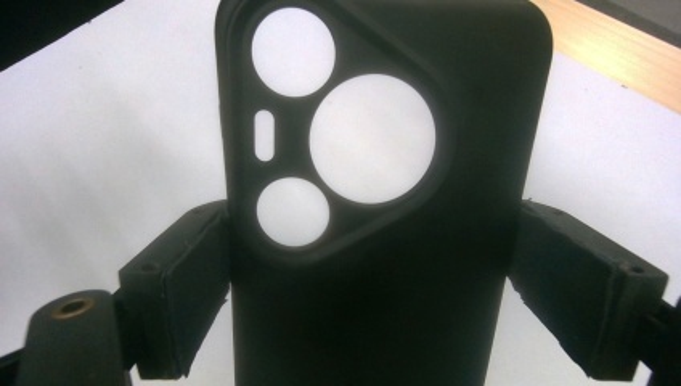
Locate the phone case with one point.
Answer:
[378, 200]

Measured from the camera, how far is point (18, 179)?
0.261 m

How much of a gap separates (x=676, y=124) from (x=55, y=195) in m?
0.456

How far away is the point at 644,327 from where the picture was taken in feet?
0.206

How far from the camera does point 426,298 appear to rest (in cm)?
8.9

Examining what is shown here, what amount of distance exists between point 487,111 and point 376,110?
0.200 metres

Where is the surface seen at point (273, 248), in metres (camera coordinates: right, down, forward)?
(-0.016, 0.014, 0.085)

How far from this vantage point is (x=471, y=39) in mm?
74

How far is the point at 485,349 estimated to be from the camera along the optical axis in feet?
0.319

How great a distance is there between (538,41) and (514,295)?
176 mm

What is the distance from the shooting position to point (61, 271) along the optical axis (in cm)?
23.0

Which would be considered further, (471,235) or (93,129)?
(93,129)

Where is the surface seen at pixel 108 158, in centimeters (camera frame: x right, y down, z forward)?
(-17.7, -2.6, 26.5)

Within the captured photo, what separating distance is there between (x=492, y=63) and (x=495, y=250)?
4.5cm

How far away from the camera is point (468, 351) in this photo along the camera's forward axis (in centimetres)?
9.5

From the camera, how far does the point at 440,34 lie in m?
0.074

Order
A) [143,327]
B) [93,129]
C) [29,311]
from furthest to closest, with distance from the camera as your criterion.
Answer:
[93,129] > [29,311] > [143,327]

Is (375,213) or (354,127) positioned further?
(354,127)
